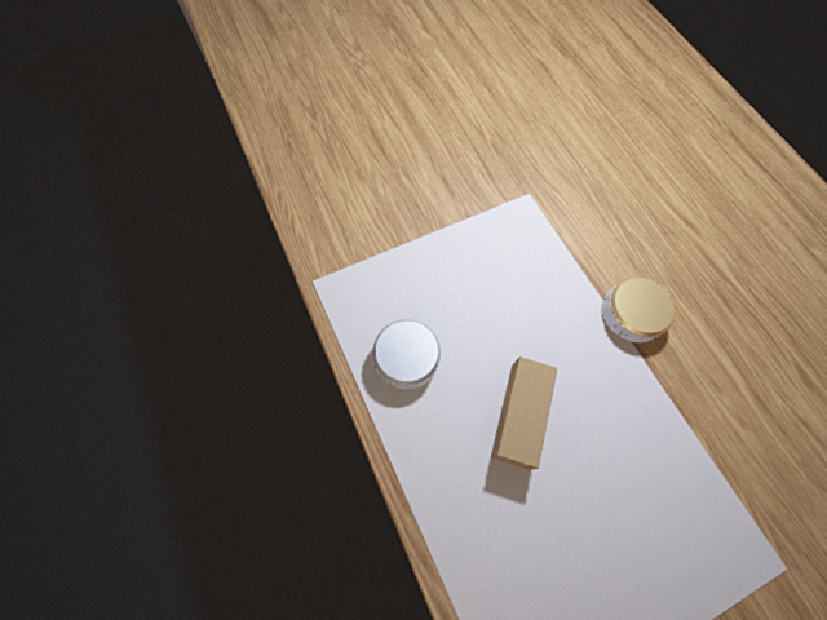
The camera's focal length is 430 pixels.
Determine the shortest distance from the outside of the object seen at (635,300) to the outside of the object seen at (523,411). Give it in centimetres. approximately 11.2 centimetres
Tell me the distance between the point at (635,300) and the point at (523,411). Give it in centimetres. approximately 21.9 centimetres
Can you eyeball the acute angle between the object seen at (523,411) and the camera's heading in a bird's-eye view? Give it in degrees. approximately 14 deg
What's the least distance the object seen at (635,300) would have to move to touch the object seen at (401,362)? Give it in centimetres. approximately 23.3 centimetres
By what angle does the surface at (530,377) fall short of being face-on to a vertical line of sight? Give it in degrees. approximately 0 deg
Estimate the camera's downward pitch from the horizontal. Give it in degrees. approximately 68 deg
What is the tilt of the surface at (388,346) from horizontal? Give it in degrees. approximately 0 deg
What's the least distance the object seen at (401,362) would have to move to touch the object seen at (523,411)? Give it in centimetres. approximately 9.2 centimetres
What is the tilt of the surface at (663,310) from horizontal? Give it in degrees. approximately 0 deg
